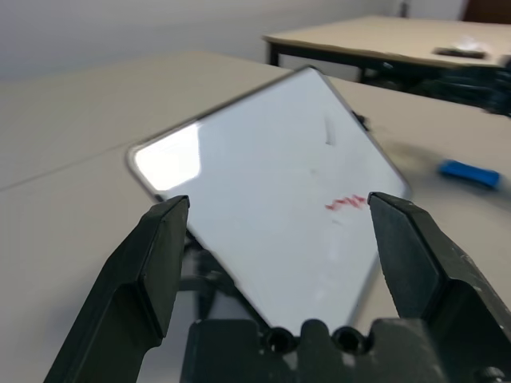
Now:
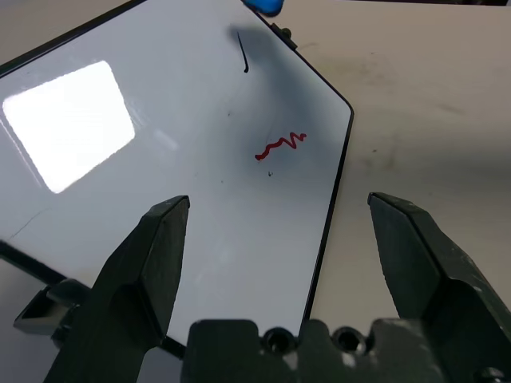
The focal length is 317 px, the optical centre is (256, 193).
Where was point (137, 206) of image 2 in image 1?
[246, 220]
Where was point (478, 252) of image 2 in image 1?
hidden
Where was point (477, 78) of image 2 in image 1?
out of view
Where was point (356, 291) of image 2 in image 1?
hidden
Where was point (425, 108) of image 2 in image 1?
[473, 200]
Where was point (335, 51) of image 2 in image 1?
[401, 138]
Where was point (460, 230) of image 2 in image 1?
hidden
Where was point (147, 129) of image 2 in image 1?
[258, 172]
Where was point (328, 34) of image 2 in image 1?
[397, 123]
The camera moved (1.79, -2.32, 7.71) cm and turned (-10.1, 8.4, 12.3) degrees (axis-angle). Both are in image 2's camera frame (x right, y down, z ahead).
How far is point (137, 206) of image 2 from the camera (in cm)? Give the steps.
In image 1: (246, 220)
Lens distortion: small
With the camera's turn undone = (246, 220) rotated by (10.1, -8.4, -12.3) degrees = (199, 171)
Shift in x = 199 - 137 = 62 px
Pixels from centre = 199 - 256 = -57 px
Depth = (focal length · move right - pixels from centre · move ahead) / shift = (317 · 1.79 - (-57) · 7.71) / 62 = (567.43 - (-439.47)) / 62 = 1006.9 / 62 = 16.2 cm
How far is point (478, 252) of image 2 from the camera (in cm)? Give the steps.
In image 1: hidden, so can't triangulate
Depth by eye ≈ 21.2 cm
